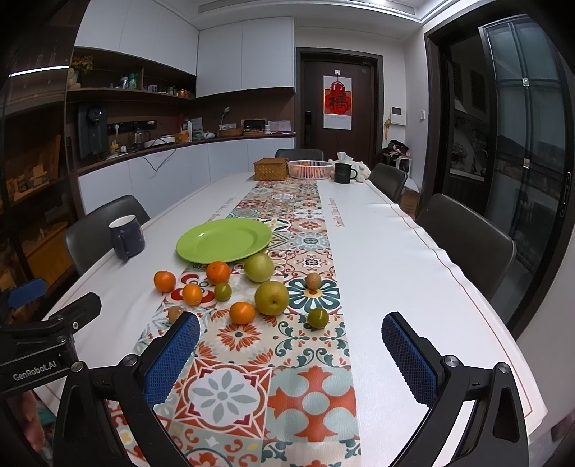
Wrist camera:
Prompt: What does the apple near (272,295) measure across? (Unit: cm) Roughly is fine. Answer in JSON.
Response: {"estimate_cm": 5}

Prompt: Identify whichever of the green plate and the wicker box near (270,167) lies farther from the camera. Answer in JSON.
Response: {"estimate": "wicker box"}

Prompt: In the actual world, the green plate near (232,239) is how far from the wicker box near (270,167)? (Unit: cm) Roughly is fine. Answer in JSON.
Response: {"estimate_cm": 69}

